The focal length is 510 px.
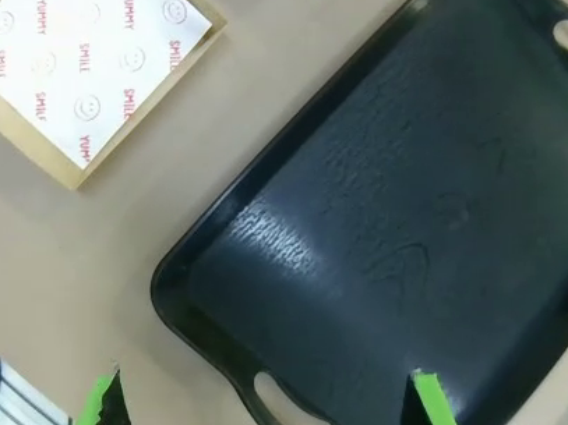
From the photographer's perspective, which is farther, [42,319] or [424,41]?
[424,41]

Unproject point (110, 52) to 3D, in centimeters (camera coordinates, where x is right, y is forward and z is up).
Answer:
(-11.4, 31.5, 10.9)

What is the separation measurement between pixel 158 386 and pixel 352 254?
16.5 centimetres

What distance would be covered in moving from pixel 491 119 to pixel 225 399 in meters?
0.290

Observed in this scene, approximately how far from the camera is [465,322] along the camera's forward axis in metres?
0.370

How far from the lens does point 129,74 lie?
0.319m

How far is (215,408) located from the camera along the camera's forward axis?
34.1 centimetres

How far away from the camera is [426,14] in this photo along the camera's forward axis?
0.353 m

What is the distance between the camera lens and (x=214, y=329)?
32.9 centimetres

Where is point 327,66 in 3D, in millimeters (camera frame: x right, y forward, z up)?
(31, 345, 103)

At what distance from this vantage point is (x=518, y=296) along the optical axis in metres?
0.379

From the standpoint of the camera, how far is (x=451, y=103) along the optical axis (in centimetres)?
35.9

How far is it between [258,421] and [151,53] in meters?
0.254

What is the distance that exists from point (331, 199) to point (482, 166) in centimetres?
12.4

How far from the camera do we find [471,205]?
365 mm

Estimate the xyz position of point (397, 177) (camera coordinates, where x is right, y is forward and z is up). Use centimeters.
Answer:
(8.0, 35.2, 2.5)

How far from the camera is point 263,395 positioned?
0.334 m

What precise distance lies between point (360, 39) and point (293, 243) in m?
0.154

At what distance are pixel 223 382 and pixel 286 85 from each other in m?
0.212

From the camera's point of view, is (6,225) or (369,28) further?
(369,28)
